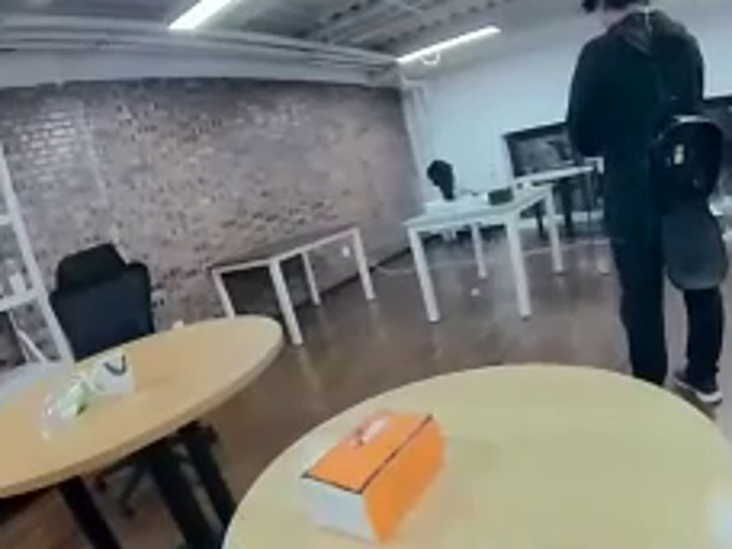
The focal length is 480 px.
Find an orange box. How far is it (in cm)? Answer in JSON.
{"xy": [383, 470], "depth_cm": 47.1}
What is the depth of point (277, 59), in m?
4.42
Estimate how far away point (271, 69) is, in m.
4.39
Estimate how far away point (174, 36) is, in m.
3.10
